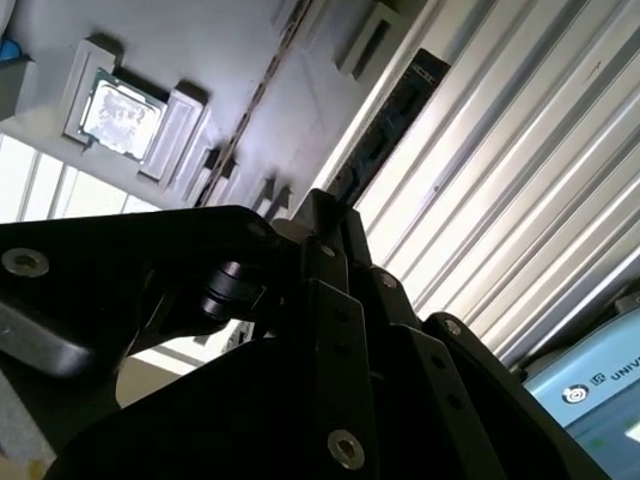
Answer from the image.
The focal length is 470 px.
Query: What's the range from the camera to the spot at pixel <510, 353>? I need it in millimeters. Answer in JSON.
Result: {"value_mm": 349}
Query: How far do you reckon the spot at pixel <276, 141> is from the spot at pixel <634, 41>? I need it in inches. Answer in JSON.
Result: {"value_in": 7.5}
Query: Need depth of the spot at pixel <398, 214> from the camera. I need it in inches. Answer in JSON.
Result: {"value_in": 11.5}
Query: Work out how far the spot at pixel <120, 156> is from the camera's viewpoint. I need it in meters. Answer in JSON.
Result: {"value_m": 0.256}
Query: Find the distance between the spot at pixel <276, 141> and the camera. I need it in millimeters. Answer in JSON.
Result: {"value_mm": 261}
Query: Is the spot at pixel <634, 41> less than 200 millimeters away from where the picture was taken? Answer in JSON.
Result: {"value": false}
